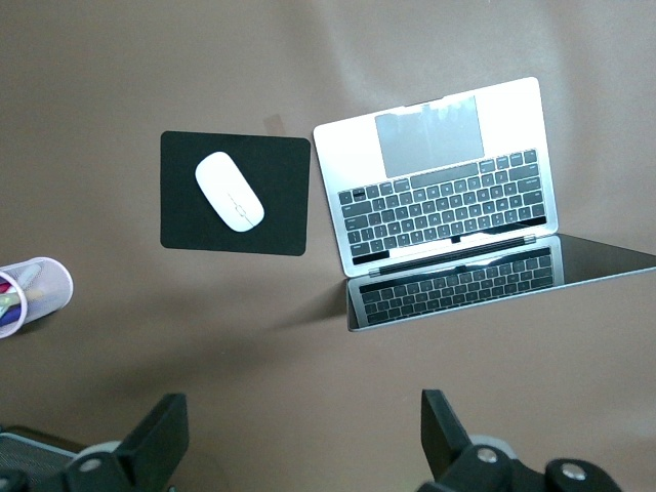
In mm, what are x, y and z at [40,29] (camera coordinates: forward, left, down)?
(521, 384, -292)

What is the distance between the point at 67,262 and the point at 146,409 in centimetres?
24.7

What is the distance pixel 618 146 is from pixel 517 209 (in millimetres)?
157

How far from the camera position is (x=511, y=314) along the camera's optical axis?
0.57 m

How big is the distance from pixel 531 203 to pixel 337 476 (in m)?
0.49

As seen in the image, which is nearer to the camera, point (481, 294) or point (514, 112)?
point (481, 294)

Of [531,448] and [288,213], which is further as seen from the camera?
[531,448]

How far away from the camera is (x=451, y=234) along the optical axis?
547 mm

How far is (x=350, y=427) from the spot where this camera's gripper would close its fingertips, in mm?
481

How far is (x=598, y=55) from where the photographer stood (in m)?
0.51

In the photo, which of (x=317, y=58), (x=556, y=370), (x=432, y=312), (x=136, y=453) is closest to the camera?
(x=136, y=453)

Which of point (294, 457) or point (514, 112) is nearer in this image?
point (514, 112)

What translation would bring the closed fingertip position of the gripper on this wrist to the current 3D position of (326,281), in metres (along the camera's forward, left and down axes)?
(0.400, -0.004, -0.018)

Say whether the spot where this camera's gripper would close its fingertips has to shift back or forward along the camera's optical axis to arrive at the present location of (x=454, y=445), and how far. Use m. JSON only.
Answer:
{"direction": "back", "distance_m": 0.051}

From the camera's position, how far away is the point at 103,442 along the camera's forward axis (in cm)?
60.9

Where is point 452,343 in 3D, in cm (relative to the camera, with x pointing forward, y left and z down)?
(57.4, -17.6, 13.6)

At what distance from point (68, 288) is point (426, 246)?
51.4cm

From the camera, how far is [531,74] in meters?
0.52

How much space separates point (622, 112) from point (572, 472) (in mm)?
589

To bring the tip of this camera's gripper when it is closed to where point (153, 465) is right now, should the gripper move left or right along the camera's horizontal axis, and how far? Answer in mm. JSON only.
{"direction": "left", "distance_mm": 45}

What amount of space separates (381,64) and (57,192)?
18.90 inches

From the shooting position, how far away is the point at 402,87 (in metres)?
0.52

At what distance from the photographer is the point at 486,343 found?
573mm

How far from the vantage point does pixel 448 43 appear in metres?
0.51

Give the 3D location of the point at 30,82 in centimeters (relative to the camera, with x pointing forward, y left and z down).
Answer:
(53.1, 40.6, -22.6)

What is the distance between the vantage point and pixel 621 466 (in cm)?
59.7

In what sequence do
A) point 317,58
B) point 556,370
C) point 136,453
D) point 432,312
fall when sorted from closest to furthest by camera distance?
1. point 136,453
2. point 432,312
3. point 317,58
4. point 556,370
